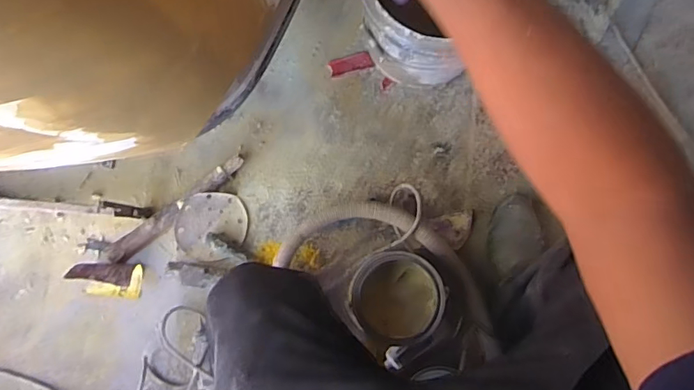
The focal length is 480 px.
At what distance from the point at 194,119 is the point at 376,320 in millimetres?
581

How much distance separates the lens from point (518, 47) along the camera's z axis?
32.3cm

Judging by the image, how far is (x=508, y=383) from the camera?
495 mm

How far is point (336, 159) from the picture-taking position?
3.139ft

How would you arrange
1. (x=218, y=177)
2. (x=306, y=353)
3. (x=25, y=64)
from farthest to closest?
(x=218, y=177), (x=306, y=353), (x=25, y=64)

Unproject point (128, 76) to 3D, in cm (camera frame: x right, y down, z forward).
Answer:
(-14.5, -7.9, 31.7)

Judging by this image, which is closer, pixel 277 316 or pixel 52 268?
pixel 277 316

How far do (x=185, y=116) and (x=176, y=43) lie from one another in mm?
109

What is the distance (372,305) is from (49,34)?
73.9cm

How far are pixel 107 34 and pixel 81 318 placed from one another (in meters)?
0.83

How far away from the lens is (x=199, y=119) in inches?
17.90

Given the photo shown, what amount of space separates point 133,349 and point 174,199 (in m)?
0.30

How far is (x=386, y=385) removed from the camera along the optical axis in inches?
22.69

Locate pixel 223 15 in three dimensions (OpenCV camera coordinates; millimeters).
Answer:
(-93, -136, 361)

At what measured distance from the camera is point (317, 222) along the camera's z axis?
88.4 centimetres

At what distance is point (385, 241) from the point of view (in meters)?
0.94

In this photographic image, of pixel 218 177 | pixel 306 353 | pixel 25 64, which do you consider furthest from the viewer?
pixel 218 177

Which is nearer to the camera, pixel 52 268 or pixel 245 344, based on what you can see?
pixel 245 344

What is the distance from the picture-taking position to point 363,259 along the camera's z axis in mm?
907

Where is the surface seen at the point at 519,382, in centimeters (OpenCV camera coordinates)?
(17.5, 19.1, 48.8)

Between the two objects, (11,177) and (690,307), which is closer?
(690,307)

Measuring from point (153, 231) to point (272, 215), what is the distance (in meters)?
0.23

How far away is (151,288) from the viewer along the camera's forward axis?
934mm
